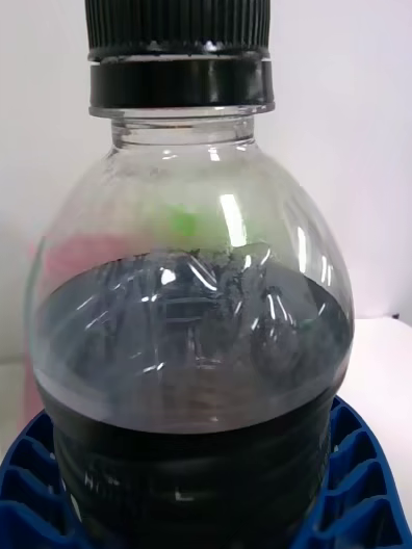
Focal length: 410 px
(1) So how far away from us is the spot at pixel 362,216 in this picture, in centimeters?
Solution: Around 76.5 cm.
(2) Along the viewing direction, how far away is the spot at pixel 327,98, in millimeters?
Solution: Around 607 mm.
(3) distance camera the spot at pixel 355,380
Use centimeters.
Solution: Around 70.7 cm.
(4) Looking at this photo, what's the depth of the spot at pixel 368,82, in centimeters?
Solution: Around 63.0 cm.
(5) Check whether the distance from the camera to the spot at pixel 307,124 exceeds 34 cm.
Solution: Yes.
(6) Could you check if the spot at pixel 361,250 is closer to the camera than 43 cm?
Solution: No.
